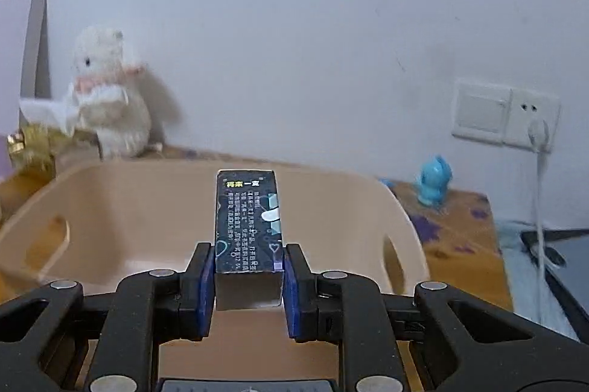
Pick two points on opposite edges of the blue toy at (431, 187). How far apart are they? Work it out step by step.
Real size: about 7.3 cm
Edge pixels: (426, 205), (442, 156)
Size in pixels = sqrt((442 - 426)^2 + (205 - 156)^2) = 52 px
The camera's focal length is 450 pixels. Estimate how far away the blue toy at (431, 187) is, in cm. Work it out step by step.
Distance = focal length * real size / size in pixels = 450 * 7.3 / 52 = 63.2 cm
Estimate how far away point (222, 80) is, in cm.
75.1
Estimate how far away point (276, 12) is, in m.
0.684
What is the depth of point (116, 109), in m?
0.708
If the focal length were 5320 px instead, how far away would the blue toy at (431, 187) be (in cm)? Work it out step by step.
Distance = focal length * real size / size in pixels = 5320 * 7.3 / 52 = 746.8 cm
